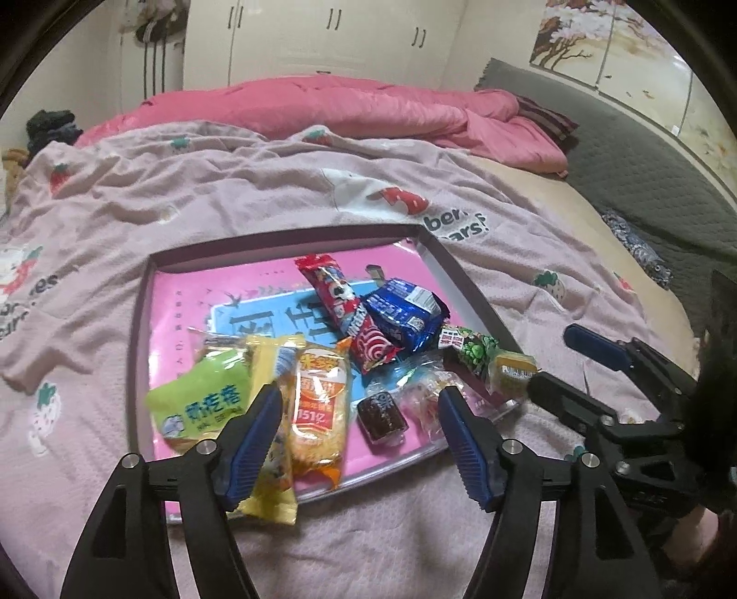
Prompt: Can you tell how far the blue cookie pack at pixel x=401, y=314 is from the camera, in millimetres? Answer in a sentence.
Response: Looking through the camera, the blue cookie pack at pixel x=401, y=314 is about 223 mm away.

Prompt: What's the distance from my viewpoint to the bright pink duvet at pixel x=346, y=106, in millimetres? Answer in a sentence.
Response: The distance between the lens and the bright pink duvet at pixel x=346, y=106 is 562 mm.

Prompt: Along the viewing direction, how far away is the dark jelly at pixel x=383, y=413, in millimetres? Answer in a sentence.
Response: The dark jelly at pixel x=383, y=413 lies at roughly 170 mm from the camera.

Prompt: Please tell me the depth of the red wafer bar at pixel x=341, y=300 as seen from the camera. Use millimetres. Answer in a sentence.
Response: The camera depth at the red wafer bar at pixel x=341, y=300 is 215 mm.

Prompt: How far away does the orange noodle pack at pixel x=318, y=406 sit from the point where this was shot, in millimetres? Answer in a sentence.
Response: The orange noodle pack at pixel x=318, y=406 appears at a camera distance of 166 mm.

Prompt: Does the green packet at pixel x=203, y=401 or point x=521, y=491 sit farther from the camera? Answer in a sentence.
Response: Measured from the camera, the farther of the green packet at pixel x=203, y=401 and point x=521, y=491 is the green packet at pixel x=203, y=401.

